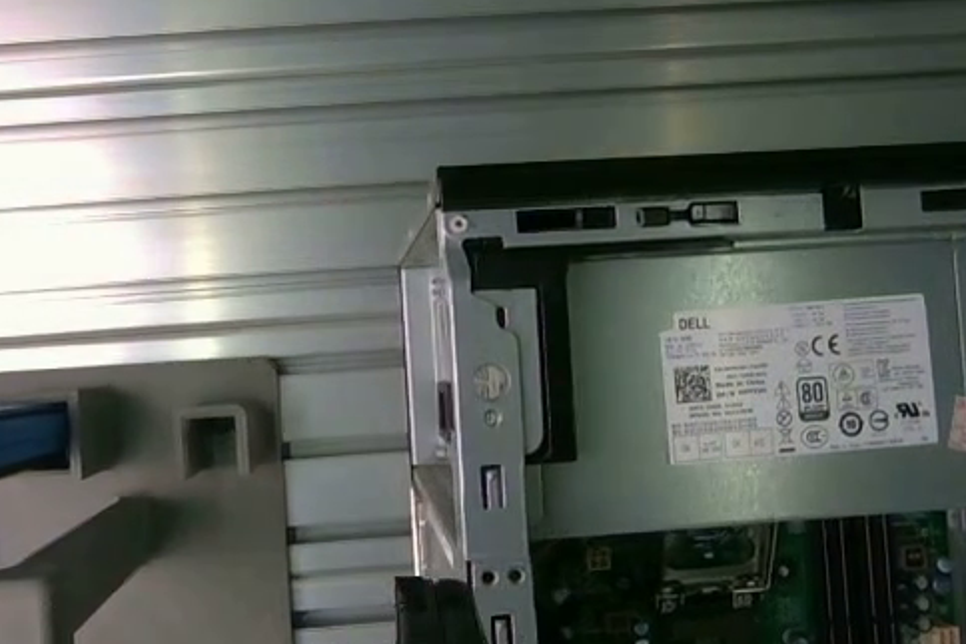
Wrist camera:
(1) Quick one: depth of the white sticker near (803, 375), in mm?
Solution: Approximately 220 millimetres.
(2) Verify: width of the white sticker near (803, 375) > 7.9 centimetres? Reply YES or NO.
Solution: NO.
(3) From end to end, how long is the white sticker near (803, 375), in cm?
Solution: Approximately 7.7 centimetres.
